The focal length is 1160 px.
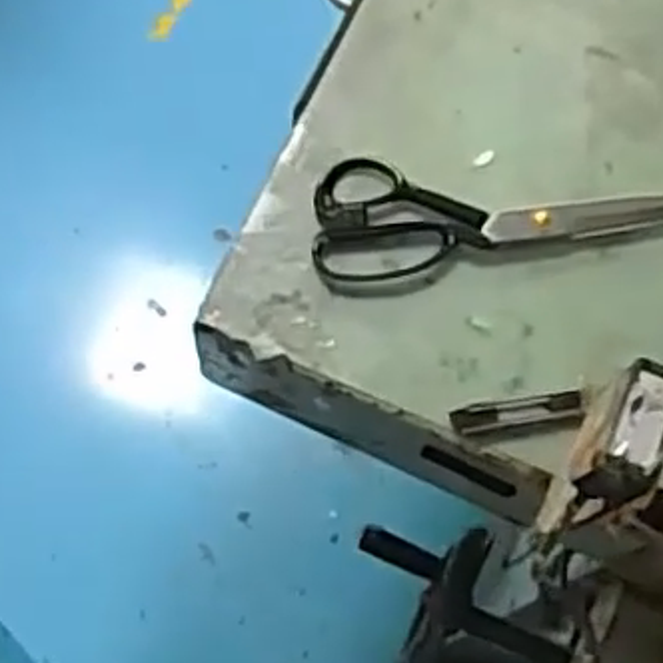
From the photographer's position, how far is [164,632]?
1.476 meters

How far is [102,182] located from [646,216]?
1.150 meters

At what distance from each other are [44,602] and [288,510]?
0.350 m

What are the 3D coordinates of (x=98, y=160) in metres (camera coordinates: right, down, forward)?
(-0.348, -0.254, 1.746)

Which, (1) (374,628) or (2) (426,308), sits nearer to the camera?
(2) (426,308)

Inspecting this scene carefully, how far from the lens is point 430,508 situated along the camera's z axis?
148.3 cm

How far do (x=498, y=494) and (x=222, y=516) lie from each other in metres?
0.852

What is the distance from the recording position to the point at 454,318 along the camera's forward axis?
69.2cm

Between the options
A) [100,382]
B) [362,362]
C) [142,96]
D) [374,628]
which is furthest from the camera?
[142,96]

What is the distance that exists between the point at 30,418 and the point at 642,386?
1.246 meters

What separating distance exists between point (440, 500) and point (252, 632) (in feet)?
0.962

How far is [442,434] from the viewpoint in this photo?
0.672 m

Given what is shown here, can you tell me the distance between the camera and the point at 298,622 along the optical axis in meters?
1.455

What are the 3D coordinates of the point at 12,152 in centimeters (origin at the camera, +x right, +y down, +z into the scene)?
(-47.7, -26.7, 174.1)

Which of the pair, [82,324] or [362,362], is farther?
[82,324]

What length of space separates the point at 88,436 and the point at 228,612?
31.1cm

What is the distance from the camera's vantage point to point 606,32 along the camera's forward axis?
2.505 feet

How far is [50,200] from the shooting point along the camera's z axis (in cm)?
170.8

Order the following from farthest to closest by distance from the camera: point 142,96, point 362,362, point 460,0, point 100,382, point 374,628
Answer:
point 142,96 → point 100,382 → point 374,628 → point 460,0 → point 362,362

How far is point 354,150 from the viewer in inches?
28.28

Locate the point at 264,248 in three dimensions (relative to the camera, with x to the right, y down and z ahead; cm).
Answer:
(-4.0, -4.9, 70.2)

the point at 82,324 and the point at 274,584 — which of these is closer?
the point at 274,584

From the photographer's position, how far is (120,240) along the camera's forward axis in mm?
1682
